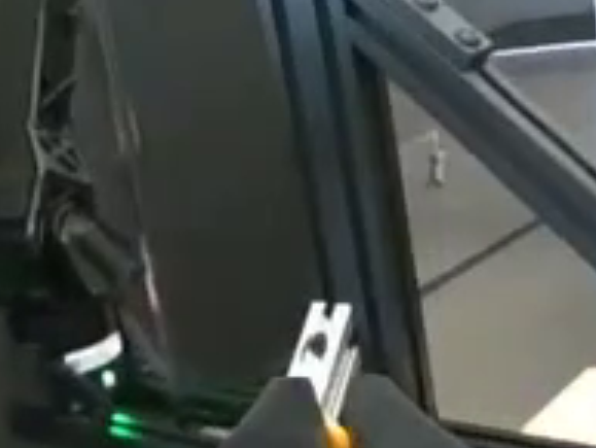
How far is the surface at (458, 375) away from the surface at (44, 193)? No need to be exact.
Approximately 2.1 metres.
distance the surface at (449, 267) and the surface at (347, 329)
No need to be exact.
The distance is about 3.0 metres.
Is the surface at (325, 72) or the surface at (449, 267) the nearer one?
The surface at (325, 72) sits closer.
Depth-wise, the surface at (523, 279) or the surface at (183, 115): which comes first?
It looks like the surface at (183, 115) is nearer.
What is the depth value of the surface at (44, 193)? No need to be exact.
The camera is 0.5 metres from the surface at (44, 193).
